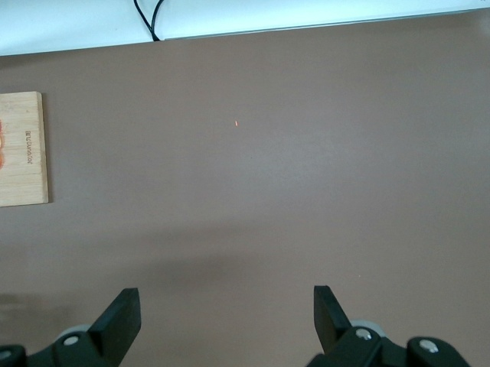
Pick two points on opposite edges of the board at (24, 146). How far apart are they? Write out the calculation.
Real span ~ 23.9 cm
Endpoints: (24, 92), (24, 204)
Apparent span = 204 - 92 = 112 px
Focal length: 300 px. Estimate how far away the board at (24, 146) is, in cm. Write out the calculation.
Distance = focal length * real span / apparent span = 300 * 23.9 / 112 = 64.0 cm
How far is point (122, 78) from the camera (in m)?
0.638
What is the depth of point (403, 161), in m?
0.625
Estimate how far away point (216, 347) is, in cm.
61.9
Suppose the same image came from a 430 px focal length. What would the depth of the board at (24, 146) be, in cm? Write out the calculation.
Distance = focal length * real span / apparent span = 430 * 23.9 / 112 = 91.8 cm
